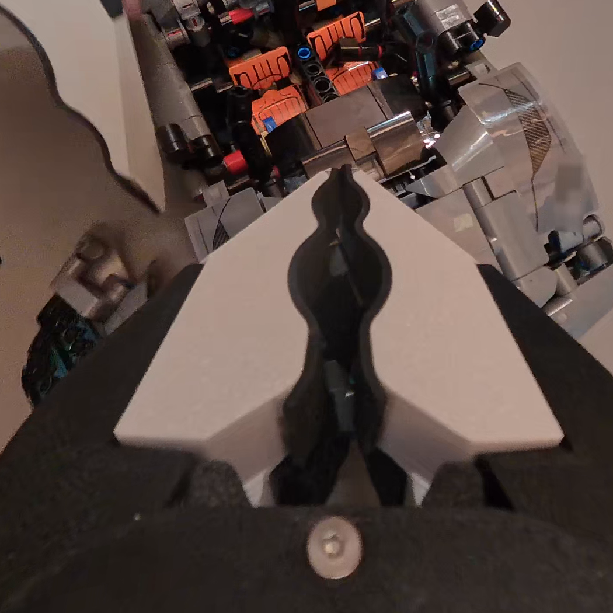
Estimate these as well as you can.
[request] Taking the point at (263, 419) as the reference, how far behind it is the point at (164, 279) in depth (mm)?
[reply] 127
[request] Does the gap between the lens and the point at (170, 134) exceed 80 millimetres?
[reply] yes
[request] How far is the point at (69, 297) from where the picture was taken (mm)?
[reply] 182
